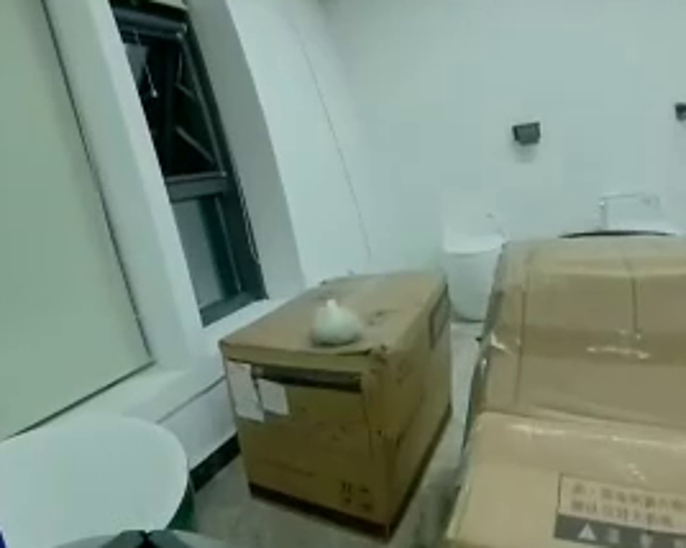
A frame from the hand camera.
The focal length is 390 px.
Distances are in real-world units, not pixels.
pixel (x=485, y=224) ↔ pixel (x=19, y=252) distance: 2831 millimetres
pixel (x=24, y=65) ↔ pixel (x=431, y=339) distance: 1497 millimetres
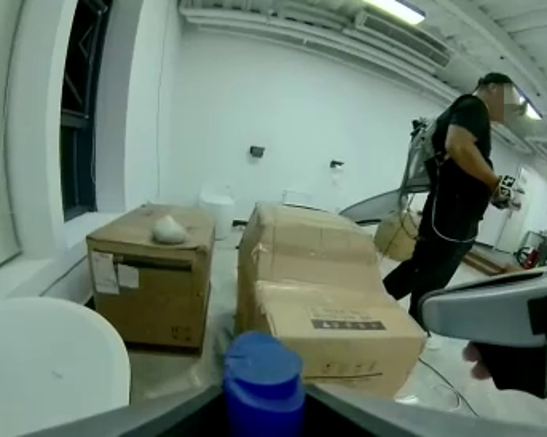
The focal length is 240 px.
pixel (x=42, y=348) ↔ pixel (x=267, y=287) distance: 661 millimetres
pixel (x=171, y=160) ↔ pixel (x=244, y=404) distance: 3185 millimetres
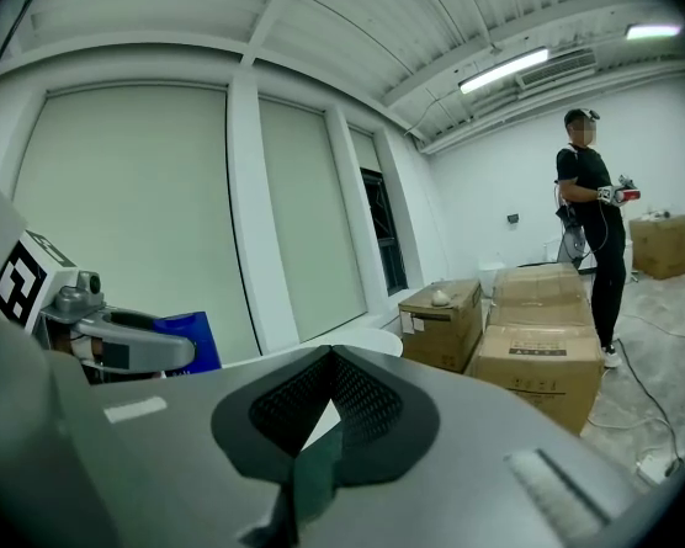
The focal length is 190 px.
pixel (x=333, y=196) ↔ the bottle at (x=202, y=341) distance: 1662 millimetres
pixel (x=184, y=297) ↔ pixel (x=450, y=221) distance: 3675 millimetres
